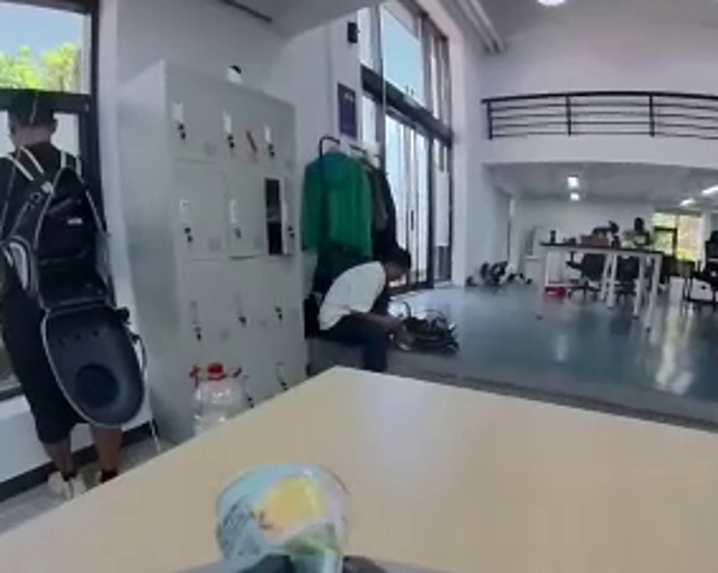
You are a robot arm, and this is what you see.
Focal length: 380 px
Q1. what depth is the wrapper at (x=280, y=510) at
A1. about 9.8cm

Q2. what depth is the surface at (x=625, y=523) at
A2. about 26.5cm

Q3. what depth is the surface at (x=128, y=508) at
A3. about 28.2cm

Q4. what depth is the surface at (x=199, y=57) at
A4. about 214.9cm

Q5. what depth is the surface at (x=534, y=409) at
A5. about 51.2cm

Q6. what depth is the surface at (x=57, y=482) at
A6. about 125.6cm

